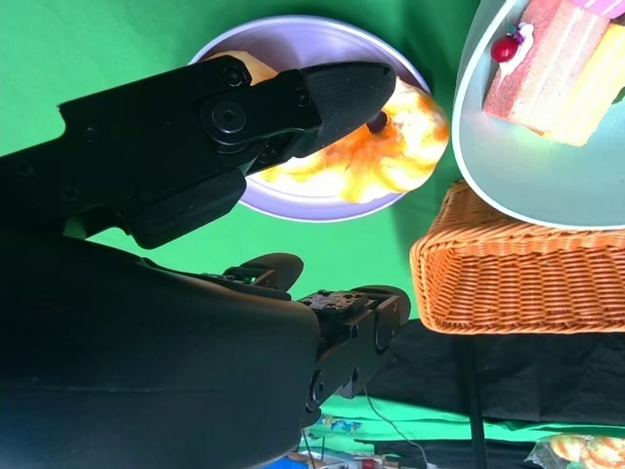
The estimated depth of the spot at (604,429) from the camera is 695 millimetres.
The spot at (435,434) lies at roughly 883 millimetres from the camera.
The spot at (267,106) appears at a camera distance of 82 millimetres.
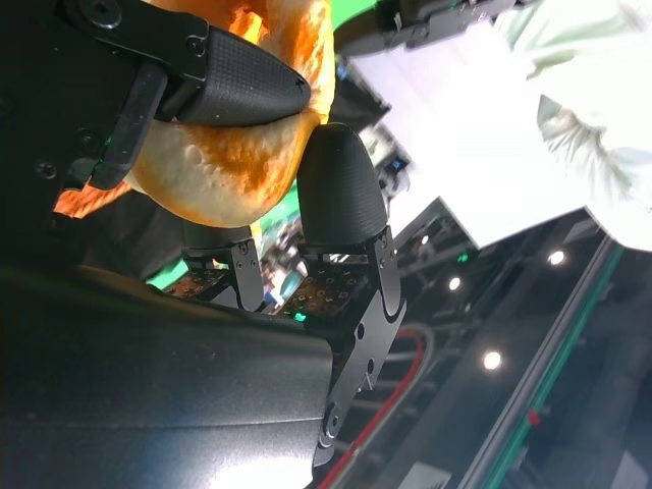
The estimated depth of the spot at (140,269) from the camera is 784 millimetres.
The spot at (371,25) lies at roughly 216 millimetres from the camera.
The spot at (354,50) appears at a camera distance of 241 millimetres.
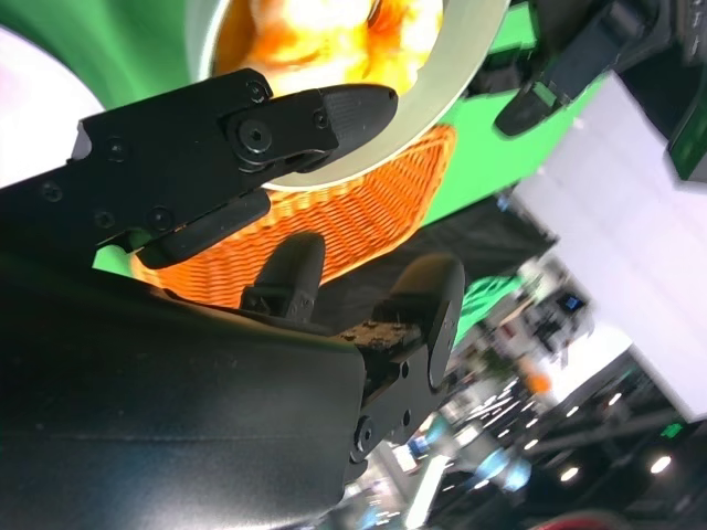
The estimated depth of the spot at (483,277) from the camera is 1072 millimetres.
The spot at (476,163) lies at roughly 665 millimetres from the camera.
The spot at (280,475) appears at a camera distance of 68 millimetres.
